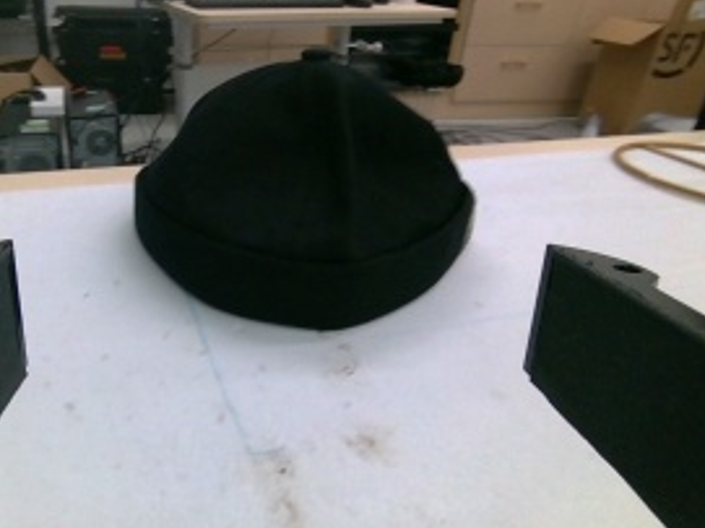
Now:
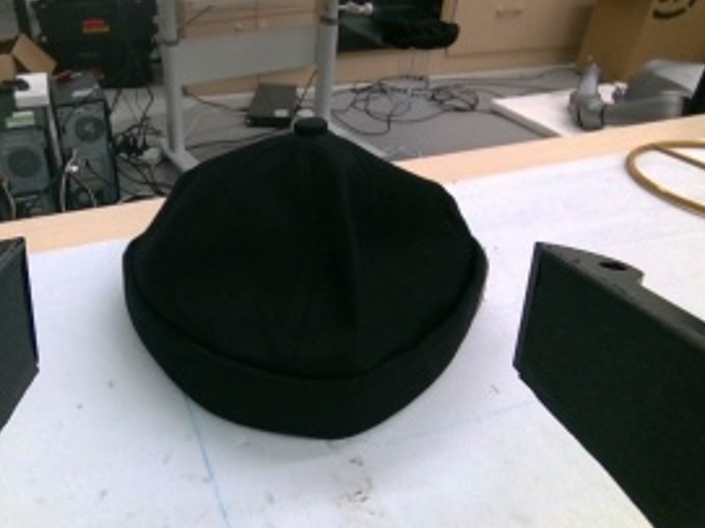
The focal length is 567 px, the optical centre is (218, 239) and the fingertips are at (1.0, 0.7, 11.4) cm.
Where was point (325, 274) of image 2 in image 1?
[323, 176]
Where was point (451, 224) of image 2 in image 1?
[441, 164]
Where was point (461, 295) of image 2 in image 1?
[449, 218]
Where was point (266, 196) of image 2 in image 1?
[272, 109]
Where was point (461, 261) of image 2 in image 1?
[450, 195]
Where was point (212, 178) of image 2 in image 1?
[223, 94]
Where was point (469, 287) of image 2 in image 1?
[457, 214]
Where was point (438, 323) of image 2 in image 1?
[427, 234]
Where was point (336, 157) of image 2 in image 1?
[338, 76]
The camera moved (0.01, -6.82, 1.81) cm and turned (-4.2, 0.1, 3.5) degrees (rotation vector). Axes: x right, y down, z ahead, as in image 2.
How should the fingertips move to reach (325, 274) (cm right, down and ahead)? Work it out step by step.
Same point in image 1: (323, 176)
Lens distortion: small
Corrected for the turn = (323, 176) rotated by (4.2, -0.1, -3.5) degrees = (318, 127)
Shift in y = 127 − 274 = -147 px
Pixels from centre = 127 − 239 = -112 px
Depth = (focal length × move down − pixels from centre × move ahead) ÷ shift = (567 × (-6.82) − (-112) × 1.81) ÷ (-147) = (-3866.94 − (-202.72)) ÷ (-147) = -3664.22 ÷ (-147) = 24.9 cm
Right of the camera = (x − centre x) × depth ÷ focal length = (325 − 218) × 24.9 ÷ 567 = 4.7 cm
Down from the camera = (y − centre y) × depth ÷ focal length = (274 − 239) × 24.9 ÷ 567 = 1.5 cm
From the fingertips = (right, down, depth) − fingertips = (4.7, 1.5, 24.9) − (1.0, 0.7, 11.4) = (3.7, 0.8, 13.5) cm
Would the fingertips close on that exact spot? no
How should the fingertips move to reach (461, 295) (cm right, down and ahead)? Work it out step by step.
Same point in image 1: (449, 218)
Lens distortion: small
Corrected for the turn = (449, 218) rotated by (4.2, -0.1, -3.5) degrees = (446, 162)
Shift in y = 162 − 295 = -133 px
Pixels from centre = 162 − 239 = -77 px
Depth = (focal length × move down − pixels from centre × move ahead) ÷ shift = (567 × (-6.82) − (-77) × 1.81) ÷ (-133) = (-3866.94 − (-139.37)) ÷ (-133) = -3727.57 ÷ (-133) = 28.0 cm
Right of the camera = (x − centre x) × depth ÷ focal length = (461 − 218) × 28.0 ÷ 567 = 12.0 cm
Down from the camera = (y − centre y) × depth ÷ focal length = (295 − 239) × 28.0 ÷ 567 = 2.8 cm
From the fingertips = (right, down, depth) − fingertips = (12.0, 2.8, 28.0) − (1.0, 0.7, 11.4) = (11.0, 2.1, 16.6) cm
Would the fingertips close on that exact spot? no
